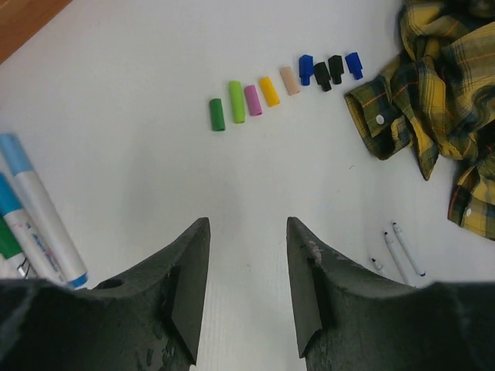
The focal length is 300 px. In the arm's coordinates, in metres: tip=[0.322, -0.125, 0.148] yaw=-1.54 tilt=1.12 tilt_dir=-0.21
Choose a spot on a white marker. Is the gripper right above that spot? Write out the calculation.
White marker: at (39, 204)
Spot straight below the gripper: (182, 232)
Offset right in the image ≈ -0.107 m
Offset up in the image ≈ 0.019 m
Image right, in the arm's axes = (cos(yaw), sin(yaw)) = (cos(-1.54), sin(-1.54)) = (0.031, -1.000)
Image up, in the arm's axes = (-sin(yaw), cos(yaw)) = (1.000, 0.031)
Move = offset right × image right + offset up × image up = -0.107 × (0.031, -1.000) + 0.019 × (1.000, 0.031) = (0.016, 0.108) m
New position = tip + move = (0.322, -0.125) + (0.016, 0.108) = (0.338, -0.017) m
Distance to move = √(0.016² + 0.108²) = 0.109 m
Lined up (within 0.02 m)? 0.109 ≥ 0.02, so no
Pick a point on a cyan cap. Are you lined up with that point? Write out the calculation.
Cyan cap: at (14, 154)
Spot straight below the gripper: (182, 232)
Offset right in the image ≈ -0.125 m
Offset up in the image ≈ 0.053 m
Image right, in the arm's axes = (cos(yaw), sin(yaw)) = (cos(-1.54), sin(-1.54)) = (0.031, -1.000)
Image up, in the arm's axes = (-sin(yaw), cos(yaw)) = (1.000, 0.031)
Move = offset right × image right + offset up × image up = -0.125 × (0.031, -1.000) + 0.053 × (1.000, 0.031) = (0.049, 0.127) m
New position = tip + move = (0.322, -0.125) + (0.049, 0.127) = (0.371, 0.002) m
Distance to move = √(0.049² + 0.127²) = 0.136 m
Lined up (within 0.02 m)? 0.136 ≥ 0.02, so no
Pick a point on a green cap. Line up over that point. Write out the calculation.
Green cap: at (215, 103)
Spot straight below the gripper: (182, 232)
Offset right in the image ≈ 0.024 m
Offset up in the image ≈ 0.121 m
Image right, in the arm's axes = (cos(yaw), sin(yaw)) = (cos(-1.54), sin(-1.54)) = (0.031, -1.000)
Image up, in the arm's axes = (-sin(yaw), cos(yaw)) = (1.000, 0.031)
Move = offset right × image right + offset up × image up = 0.024 × (0.031, -1.000) + 0.121 × (1.000, 0.031) = (0.122, -0.020) m
New position = tip + move = (0.322, -0.125) + (0.122, -0.020) = (0.444, -0.145) m
Distance to move = √(0.122² + (-0.020)²) = 0.124 m
Lined up already (within 0.02 m)? 0.124 ≥ 0.02, so no
